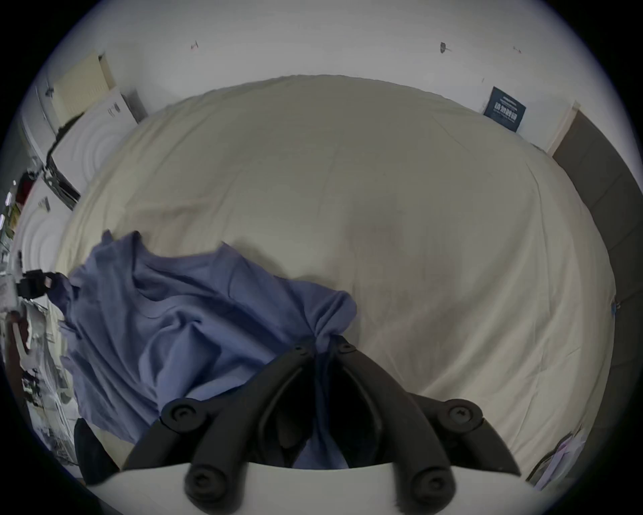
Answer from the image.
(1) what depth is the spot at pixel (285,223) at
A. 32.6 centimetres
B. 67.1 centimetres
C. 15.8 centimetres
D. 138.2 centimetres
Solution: C
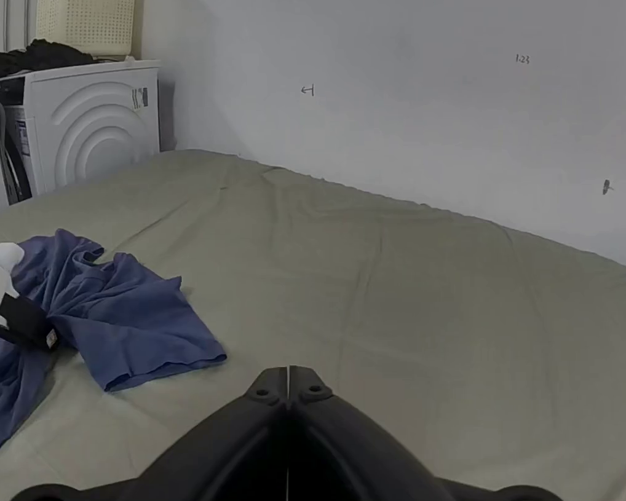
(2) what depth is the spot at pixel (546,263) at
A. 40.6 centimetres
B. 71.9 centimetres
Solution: B
